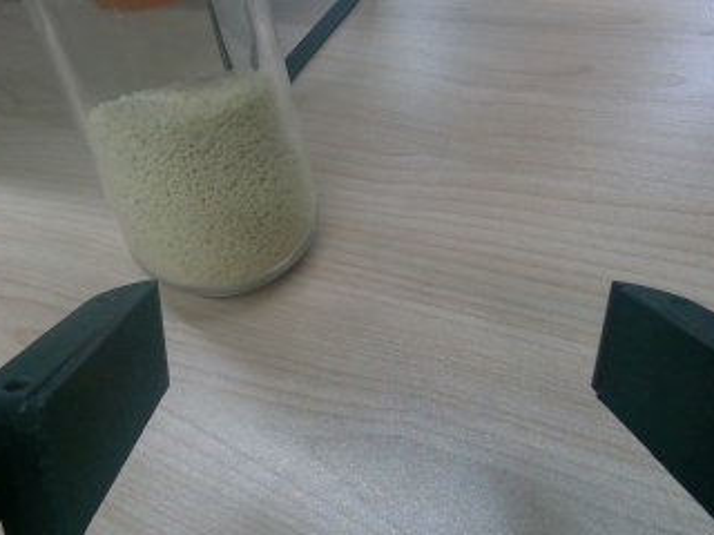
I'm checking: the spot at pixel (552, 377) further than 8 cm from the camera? yes
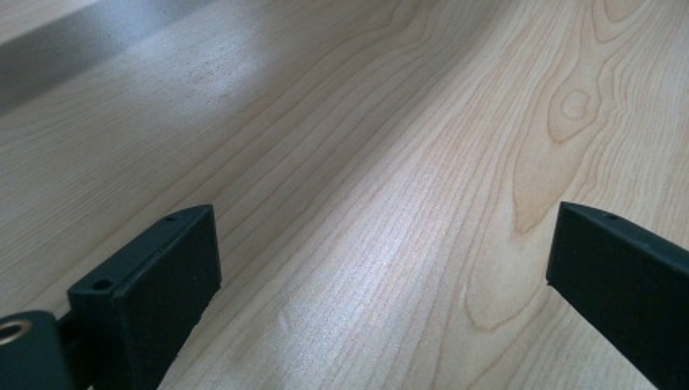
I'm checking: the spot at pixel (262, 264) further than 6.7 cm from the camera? yes
